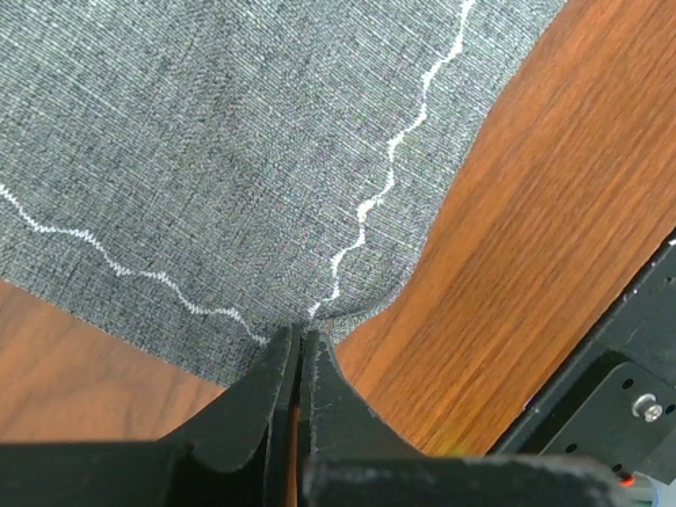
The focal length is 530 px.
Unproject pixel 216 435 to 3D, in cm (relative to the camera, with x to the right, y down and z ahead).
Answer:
(-1.8, 2.6, 7.6)

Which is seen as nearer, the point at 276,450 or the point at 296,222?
the point at 276,450

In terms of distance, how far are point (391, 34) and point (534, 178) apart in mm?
79

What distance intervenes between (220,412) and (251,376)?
1.8cm

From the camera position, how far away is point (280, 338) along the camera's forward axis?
0.134m

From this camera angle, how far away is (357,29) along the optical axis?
145 mm

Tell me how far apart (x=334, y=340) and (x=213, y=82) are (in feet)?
0.286

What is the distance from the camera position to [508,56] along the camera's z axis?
163mm

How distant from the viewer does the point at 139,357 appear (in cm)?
17.5

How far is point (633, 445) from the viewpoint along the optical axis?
273 mm

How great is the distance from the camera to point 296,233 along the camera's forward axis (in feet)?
0.518

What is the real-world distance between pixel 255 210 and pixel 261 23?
0.165 feet

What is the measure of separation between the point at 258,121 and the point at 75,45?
48mm

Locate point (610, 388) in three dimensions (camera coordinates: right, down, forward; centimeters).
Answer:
(12.8, 6.3, 24.7)

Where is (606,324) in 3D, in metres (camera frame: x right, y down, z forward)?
(0.119, 0.032, 0.235)

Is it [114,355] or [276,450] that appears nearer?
[276,450]

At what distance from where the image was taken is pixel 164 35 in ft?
0.436

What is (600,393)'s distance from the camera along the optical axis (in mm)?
247

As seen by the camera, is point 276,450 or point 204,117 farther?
point 204,117

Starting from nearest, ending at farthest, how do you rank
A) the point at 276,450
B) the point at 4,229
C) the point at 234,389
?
1. the point at 276,450
2. the point at 234,389
3. the point at 4,229

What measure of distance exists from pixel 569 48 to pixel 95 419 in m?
0.204

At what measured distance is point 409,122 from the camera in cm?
15.8

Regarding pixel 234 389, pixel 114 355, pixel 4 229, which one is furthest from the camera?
pixel 114 355
